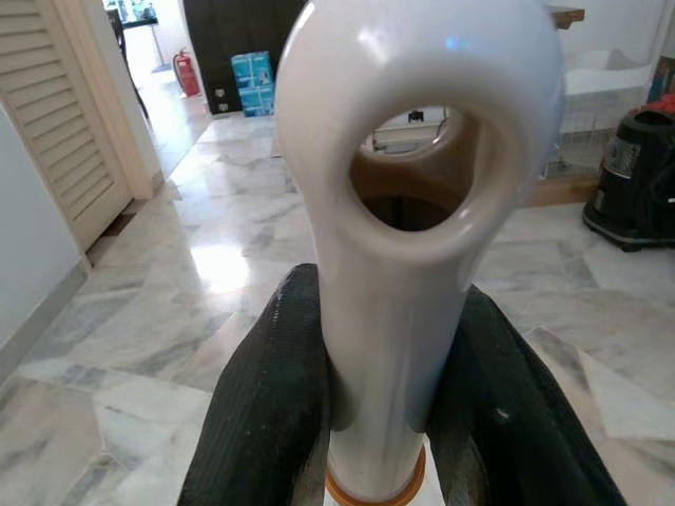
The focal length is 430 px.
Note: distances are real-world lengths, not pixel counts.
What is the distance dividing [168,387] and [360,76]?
1.19m

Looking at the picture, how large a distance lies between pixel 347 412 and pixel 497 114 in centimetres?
5.4

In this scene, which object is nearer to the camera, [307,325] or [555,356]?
[307,325]

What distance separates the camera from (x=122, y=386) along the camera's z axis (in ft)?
3.63

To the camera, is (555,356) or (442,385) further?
(555,356)

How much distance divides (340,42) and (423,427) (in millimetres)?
70

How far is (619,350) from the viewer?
1054mm

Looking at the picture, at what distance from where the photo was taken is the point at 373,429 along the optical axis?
7.5 cm

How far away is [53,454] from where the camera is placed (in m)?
0.96

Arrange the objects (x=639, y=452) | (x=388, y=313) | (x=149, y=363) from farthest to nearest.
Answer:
(x=149, y=363) > (x=639, y=452) > (x=388, y=313)

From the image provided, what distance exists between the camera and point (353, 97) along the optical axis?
0.06 m

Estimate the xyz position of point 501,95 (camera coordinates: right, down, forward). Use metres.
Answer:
(0.024, -0.024, 0.065)

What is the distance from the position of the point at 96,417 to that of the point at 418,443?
1.18 meters

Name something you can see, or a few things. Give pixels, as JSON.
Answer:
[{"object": "beige broom handle", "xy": [406, 211]}]

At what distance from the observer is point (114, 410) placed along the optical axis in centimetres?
104.4

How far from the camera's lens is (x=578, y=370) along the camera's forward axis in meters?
1.02

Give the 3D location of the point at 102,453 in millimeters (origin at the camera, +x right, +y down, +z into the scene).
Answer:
(-534, 451, 951)

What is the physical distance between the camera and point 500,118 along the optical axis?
0.222 ft
